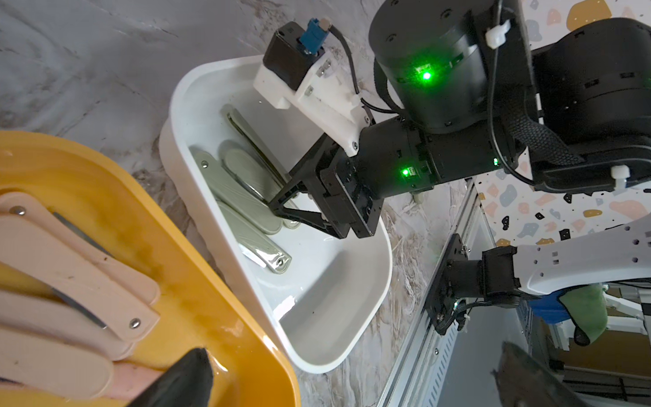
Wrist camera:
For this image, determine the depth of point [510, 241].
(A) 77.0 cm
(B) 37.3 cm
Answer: A
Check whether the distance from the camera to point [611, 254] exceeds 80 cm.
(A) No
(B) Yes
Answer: A
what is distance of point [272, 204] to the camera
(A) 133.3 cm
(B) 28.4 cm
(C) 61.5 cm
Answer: B
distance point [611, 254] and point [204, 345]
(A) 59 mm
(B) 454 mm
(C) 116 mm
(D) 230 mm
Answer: B
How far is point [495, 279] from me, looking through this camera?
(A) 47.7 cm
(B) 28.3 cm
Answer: A
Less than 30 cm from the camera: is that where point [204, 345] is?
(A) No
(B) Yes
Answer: B
